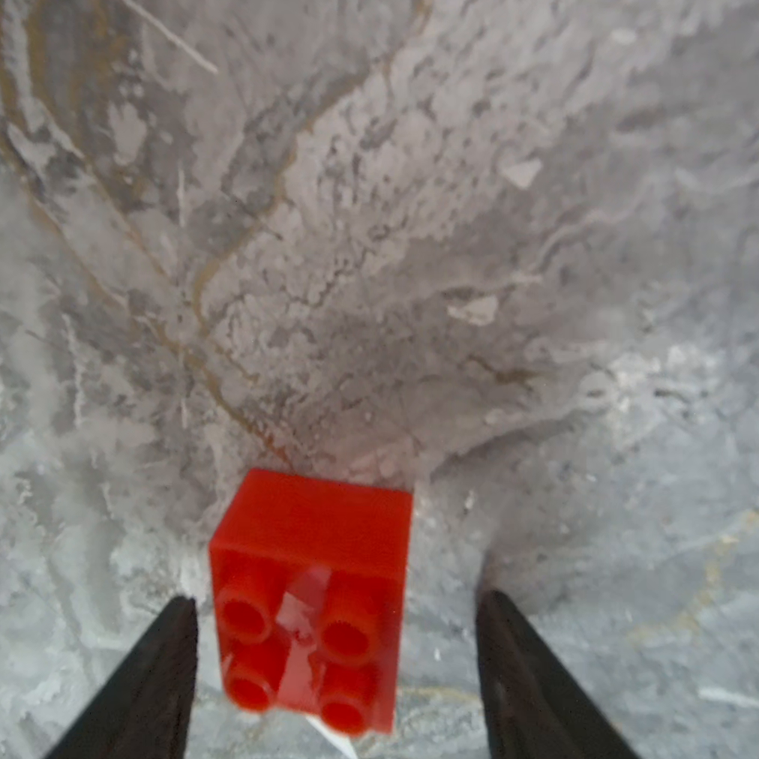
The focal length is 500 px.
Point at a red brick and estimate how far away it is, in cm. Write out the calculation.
Pixel: (313, 541)
Opposite edges: (212, 596), (403, 613)
Size in pixels = sqrt((403 - 212)^2 + (613 - 596)^2) = 192 px
Real size: about 3.1 cm
Depth = focal length * real size / size in pixels = 500 * 3.1 / 192 = 8.1 cm
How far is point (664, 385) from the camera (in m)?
0.08
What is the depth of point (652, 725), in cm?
10.2
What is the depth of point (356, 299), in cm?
8.2
